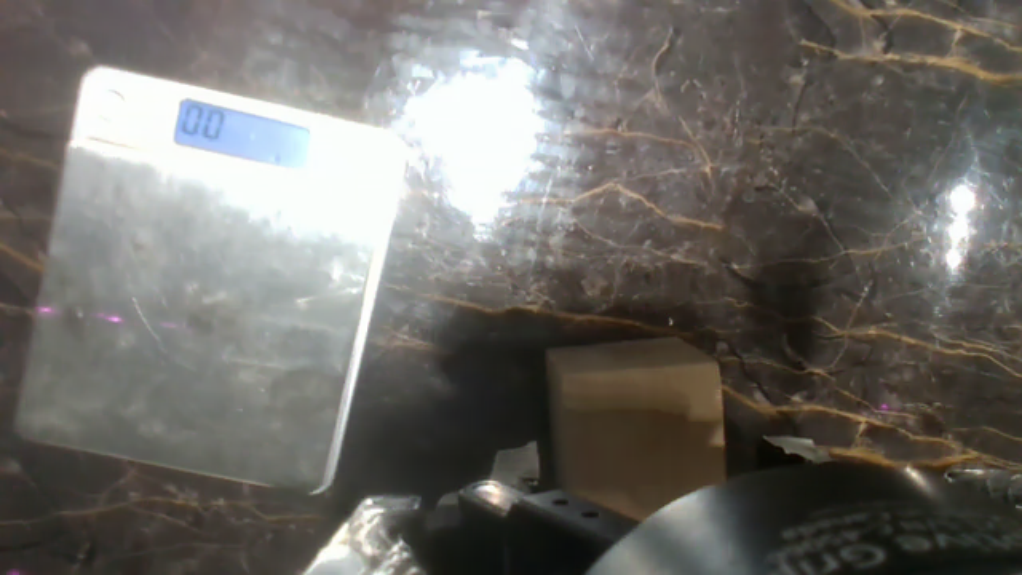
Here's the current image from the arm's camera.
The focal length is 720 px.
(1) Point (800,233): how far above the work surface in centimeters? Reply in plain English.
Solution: Point (800,233) is 0.0cm above the work surface.
